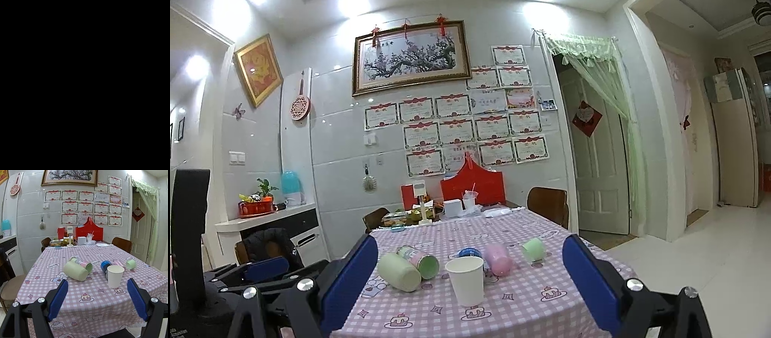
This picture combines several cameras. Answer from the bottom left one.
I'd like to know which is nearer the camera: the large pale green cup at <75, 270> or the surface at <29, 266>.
the large pale green cup at <75, 270>
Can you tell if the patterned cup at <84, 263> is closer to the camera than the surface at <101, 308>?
no
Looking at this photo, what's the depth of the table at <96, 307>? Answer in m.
about 0.31 meters
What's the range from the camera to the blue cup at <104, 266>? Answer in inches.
about 19 inches
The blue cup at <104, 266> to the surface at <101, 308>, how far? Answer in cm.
about 23 centimeters
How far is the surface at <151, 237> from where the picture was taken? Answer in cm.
about 201 centimeters
